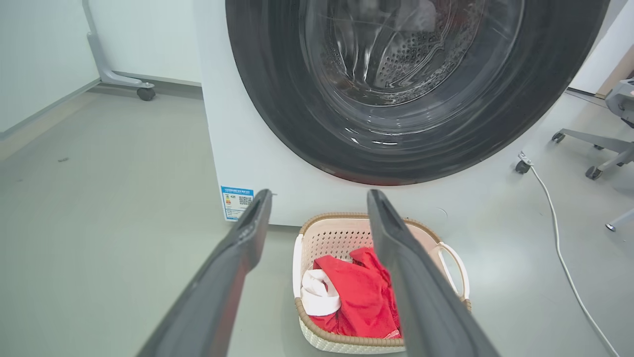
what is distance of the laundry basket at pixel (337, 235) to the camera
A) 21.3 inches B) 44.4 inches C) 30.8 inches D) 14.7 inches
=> A) 21.3 inches
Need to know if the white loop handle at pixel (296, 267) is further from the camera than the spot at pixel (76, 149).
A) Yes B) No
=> B) No
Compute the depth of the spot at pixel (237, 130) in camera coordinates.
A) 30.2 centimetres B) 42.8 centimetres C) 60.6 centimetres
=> B) 42.8 centimetres
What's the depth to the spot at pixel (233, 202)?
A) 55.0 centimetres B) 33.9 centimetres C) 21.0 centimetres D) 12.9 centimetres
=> A) 55.0 centimetres
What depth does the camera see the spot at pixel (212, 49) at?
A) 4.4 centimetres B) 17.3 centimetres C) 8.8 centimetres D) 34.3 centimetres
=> D) 34.3 centimetres
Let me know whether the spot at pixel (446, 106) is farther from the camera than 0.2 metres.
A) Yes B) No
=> A) Yes
